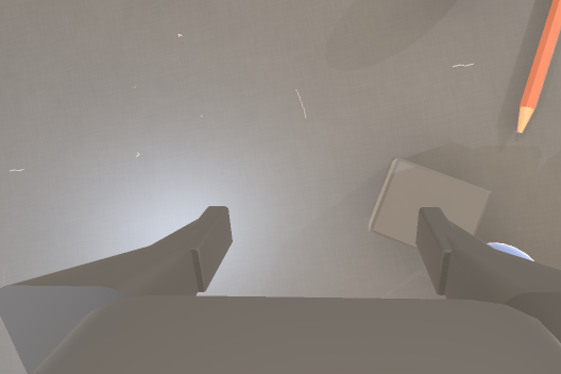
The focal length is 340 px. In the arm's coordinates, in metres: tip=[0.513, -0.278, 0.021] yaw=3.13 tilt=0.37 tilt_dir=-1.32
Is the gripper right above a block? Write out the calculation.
Block: pixel (424, 191)
Spot straight below the gripper: (340, 208)
Error right in the picture ≈ 0.042 m
Error up in the picture ≈ 0.011 m
Picture right, in the arm's axes = (cos(yaw), sin(yaw)) = (cos(3.13), sin(3.13)) = (-1.000, 0.012)
Picture up, in the arm's axes = (-sin(yaw), cos(yaw)) = (-0.012, -1.000)
Move = error right · picture right + error up · picture up = 0.042 · (-1.000, 0.012) + 0.011 · (-0.012, -1.000) = (-0.042, -0.010) m
New position = tip + move = (0.513, -0.278) + (-0.042, -0.010) = (0.471, -0.288) m
Distance to move = √((-0.042)² + (-0.010)²) = 0.043 m
Lined up (within 0.02 m)? 0.043 ≥ 0.02, so no
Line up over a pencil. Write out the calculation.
Pencil: pixel (541, 63)
Spot straight below the gripper: (340, 208)
Error right in the picture ≈ 0.105 m
Error up in the picture ≈ 0.077 m
Picture right, in the arm's axes = (cos(yaw), sin(yaw)) = (cos(3.13), sin(3.13)) = (-1.000, 0.012)
Picture up, in the arm's axes = (-sin(yaw), cos(yaw)) = (-0.012, -1.000)
Move = error right · picture right + error up · picture up = 0.105 · (-1.000, 0.012) + 0.077 · (-0.012, -1.000) = (-0.106, -0.076) m
New position = tip + move = (0.513, -0.278) + (-0.106, -0.076) = (0.407, -0.354) m
Distance to move = √((-0.106)² + (-0.076)²) = 0.130 m
Lined up before the move (within 0.02 m)? 0.130 ≥ 0.02, so no
